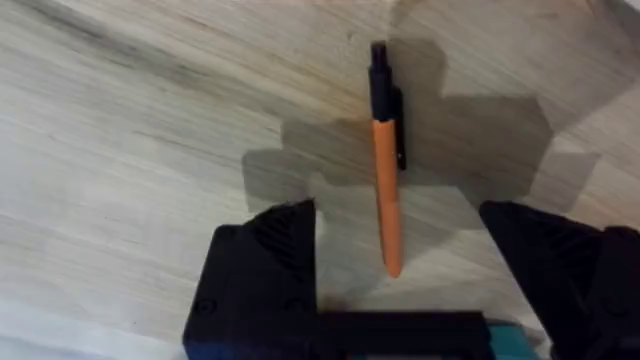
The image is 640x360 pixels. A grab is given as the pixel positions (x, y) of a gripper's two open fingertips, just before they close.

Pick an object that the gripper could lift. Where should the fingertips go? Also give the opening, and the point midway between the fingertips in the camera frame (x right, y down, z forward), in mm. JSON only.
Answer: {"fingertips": [[355, 190], [420, 182]], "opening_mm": 35, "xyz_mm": [38, 2, 195]}

